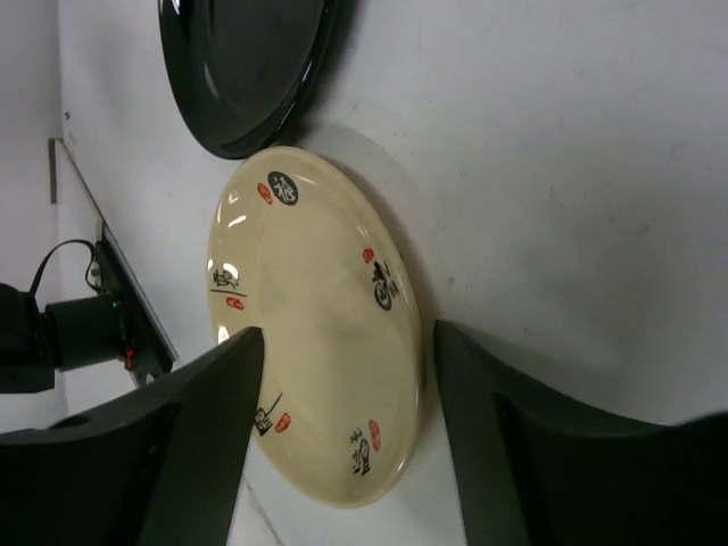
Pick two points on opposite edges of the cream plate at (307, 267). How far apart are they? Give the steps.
True span ≈ 14.6 cm
Edge pixels: (252, 157), (385, 491)
Span in pixels = √((385 − 252)² + (491 − 157)²) = 360 px
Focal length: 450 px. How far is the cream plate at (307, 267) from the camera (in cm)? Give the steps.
Distance from the camera = focal length × true span / span in pixels = 450 × 14.6 / 360 = 18.2 cm
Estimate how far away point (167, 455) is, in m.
0.078
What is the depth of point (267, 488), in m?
0.258
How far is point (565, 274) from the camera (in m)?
0.112
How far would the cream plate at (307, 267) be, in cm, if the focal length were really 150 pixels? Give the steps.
Distance from the camera = focal length × true span / span in pixels = 150 × 14.6 / 360 = 6.1 cm
